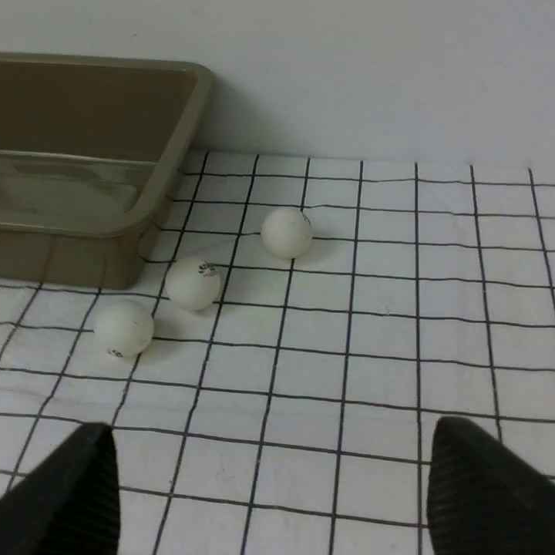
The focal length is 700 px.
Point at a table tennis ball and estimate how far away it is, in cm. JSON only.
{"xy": [287, 233], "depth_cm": 52.8}
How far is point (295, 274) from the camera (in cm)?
53.4
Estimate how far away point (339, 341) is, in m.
0.483
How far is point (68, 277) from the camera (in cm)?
52.4
